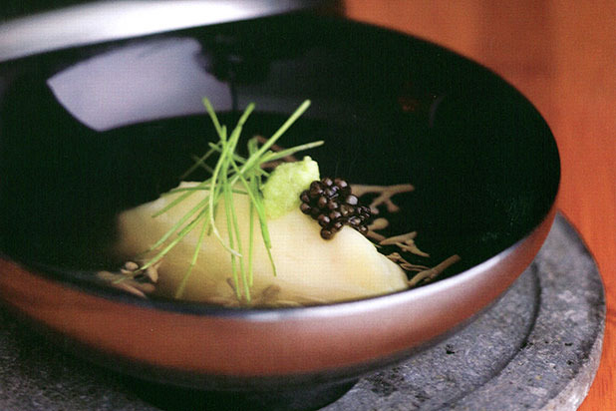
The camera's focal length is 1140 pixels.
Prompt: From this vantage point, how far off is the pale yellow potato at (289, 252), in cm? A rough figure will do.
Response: 26 cm.

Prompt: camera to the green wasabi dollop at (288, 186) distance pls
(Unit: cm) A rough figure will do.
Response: 26 cm.

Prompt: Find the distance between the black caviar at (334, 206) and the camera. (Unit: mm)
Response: 258 mm.

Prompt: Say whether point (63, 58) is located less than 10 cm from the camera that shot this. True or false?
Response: False.

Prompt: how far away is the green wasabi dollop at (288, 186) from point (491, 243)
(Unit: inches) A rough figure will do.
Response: 2 in.

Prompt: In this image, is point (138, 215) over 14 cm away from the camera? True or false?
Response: True.

